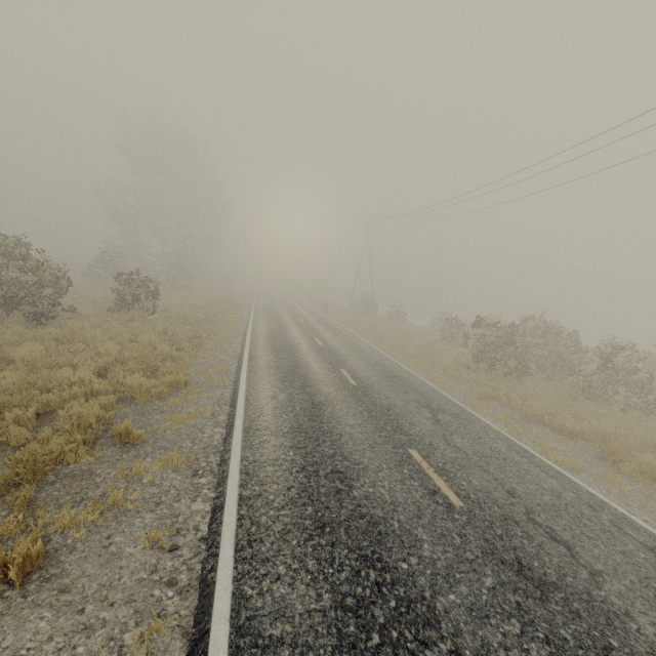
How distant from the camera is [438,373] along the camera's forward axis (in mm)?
15867

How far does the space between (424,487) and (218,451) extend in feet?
12.6

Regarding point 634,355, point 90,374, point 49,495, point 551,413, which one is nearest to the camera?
point 49,495

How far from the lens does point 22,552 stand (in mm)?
3393

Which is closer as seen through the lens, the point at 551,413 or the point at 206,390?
the point at 206,390

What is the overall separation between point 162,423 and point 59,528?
303 cm

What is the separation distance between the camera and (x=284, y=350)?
14.5 meters

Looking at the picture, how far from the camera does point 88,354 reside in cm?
1000

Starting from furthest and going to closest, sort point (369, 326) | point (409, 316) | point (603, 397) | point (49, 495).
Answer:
point (409, 316)
point (369, 326)
point (603, 397)
point (49, 495)

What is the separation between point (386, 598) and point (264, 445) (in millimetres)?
3468

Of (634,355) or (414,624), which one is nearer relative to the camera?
(414,624)

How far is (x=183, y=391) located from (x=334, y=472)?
16.8 ft

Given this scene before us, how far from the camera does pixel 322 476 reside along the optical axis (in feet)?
18.6

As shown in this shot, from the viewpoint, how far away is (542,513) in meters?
5.59

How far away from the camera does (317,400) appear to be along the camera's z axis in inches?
358

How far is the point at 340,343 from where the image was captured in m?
18.0

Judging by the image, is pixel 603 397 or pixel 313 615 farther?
pixel 603 397

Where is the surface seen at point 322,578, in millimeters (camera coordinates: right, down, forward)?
(-64, 2855, 3736)

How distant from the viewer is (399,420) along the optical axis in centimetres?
853

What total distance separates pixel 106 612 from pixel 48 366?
7.71 m

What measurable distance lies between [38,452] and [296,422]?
4482mm

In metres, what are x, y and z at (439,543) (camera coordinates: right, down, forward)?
(1.52, 2.95, 4.48)

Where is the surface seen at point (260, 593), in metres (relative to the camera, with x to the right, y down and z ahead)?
(-0.71, 2.83, 3.48)
